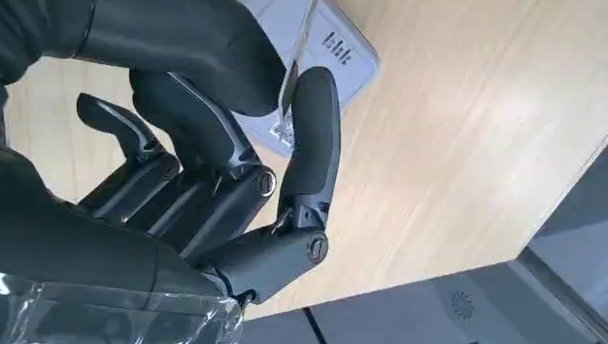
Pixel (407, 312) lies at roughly 2573 mm from the camera.
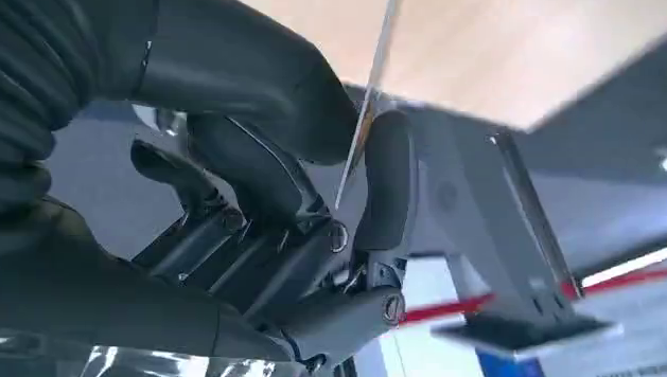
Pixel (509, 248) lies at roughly 1317 mm from the camera.
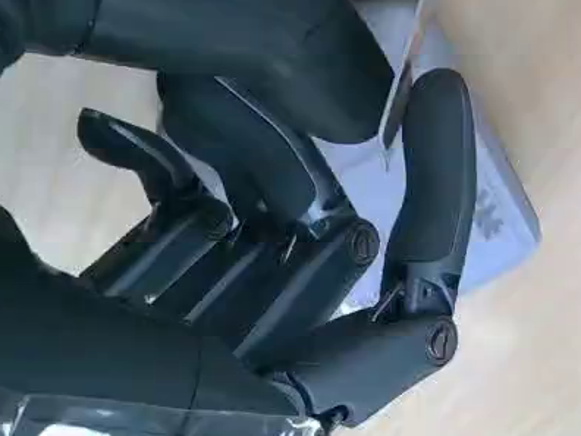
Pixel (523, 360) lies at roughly 326 mm from the camera.
